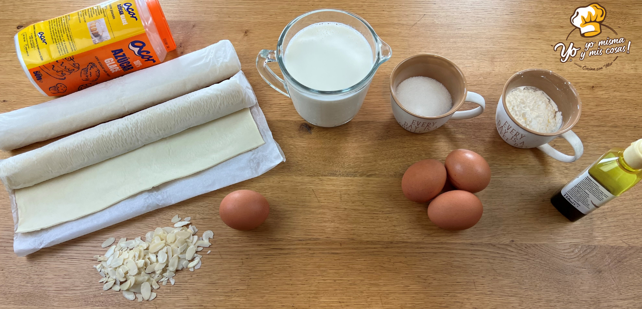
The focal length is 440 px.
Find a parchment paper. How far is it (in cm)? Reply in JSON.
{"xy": [161, 192], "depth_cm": 47.4}
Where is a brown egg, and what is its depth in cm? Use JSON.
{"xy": [455, 210], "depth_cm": 41.8}
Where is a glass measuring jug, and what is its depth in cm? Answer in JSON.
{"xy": [319, 99], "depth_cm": 40.7}
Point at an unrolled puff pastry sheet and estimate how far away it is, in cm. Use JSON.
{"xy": [134, 172], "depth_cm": 48.2}
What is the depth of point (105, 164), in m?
0.486
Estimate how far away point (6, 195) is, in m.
0.478
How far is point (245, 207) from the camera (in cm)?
42.7
